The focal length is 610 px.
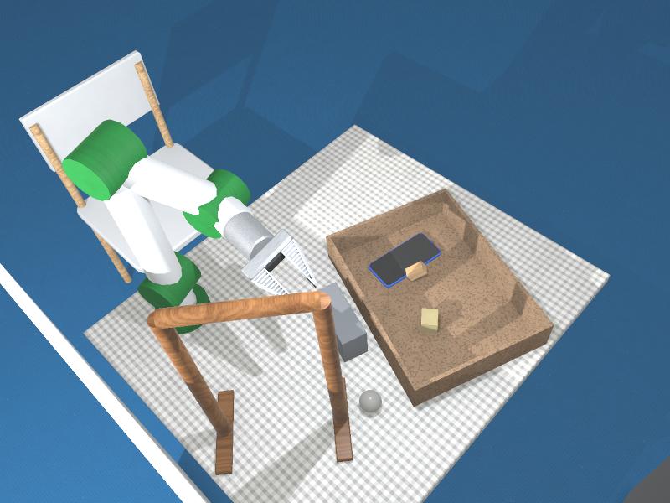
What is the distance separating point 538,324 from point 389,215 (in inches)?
15.38

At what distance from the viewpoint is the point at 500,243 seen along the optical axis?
4.491ft

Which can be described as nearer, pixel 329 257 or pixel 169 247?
pixel 169 247

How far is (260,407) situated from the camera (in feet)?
3.860

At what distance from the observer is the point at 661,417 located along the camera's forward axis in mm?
1959

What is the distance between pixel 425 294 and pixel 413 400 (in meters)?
0.252

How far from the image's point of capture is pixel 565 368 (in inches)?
82.10

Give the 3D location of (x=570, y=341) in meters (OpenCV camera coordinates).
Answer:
(0.834, 0.318, 2.144)

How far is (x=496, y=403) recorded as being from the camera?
1.146 meters

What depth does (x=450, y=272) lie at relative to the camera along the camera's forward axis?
1.328 meters

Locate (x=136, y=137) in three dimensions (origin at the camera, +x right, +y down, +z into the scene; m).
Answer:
(-0.311, -0.178, 0.949)

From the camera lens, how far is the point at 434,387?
1125 millimetres

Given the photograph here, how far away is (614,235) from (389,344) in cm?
162.1

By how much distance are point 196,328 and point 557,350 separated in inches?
54.19

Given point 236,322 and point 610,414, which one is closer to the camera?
point 236,322

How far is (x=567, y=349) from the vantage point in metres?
2.128

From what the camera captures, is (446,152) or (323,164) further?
(446,152)
